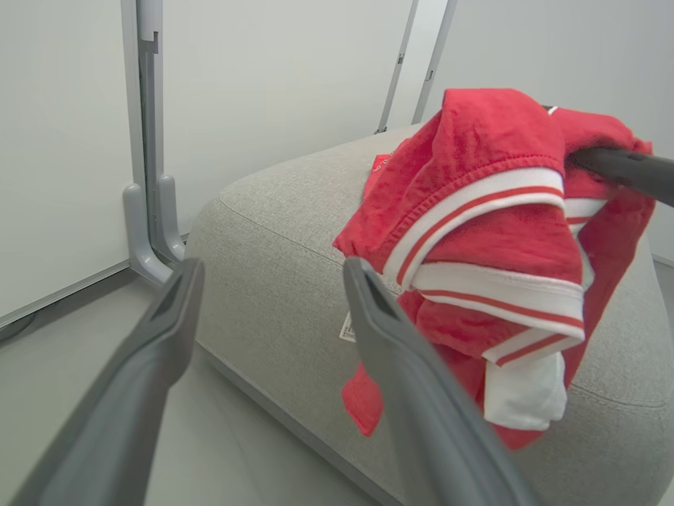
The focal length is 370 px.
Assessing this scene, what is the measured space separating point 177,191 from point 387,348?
2.604 ft

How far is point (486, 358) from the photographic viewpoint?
203mm

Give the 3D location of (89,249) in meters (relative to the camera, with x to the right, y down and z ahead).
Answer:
(-0.457, -0.005, 0.624)

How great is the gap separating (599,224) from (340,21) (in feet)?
3.33

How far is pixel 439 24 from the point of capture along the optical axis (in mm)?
1289

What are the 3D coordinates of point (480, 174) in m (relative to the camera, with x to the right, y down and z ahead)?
(0.061, -0.034, 0.166)

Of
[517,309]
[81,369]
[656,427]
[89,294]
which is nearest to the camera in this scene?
[517,309]

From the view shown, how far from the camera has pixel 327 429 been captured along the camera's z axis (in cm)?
44.1

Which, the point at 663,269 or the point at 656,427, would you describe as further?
the point at 663,269

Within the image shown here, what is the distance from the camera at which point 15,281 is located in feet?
1.72

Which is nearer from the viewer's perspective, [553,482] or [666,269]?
[553,482]

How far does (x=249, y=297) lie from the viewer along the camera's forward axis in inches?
17.17

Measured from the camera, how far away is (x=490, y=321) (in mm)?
189

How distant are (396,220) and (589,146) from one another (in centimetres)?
9.4

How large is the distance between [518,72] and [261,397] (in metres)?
1.25

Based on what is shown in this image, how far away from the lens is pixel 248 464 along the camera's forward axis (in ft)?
1.72

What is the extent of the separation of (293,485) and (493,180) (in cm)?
51.7

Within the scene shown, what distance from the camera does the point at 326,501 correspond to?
1.667 ft

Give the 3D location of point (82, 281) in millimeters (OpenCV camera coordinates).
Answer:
(-478, 54, 635)

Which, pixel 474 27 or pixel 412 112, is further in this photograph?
pixel 412 112

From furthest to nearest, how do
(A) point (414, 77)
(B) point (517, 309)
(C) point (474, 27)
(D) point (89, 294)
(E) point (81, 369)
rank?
1. (A) point (414, 77)
2. (C) point (474, 27)
3. (D) point (89, 294)
4. (E) point (81, 369)
5. (B) point (517, 309)

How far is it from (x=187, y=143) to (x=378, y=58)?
840 millimetres

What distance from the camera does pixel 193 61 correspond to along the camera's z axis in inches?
25.78
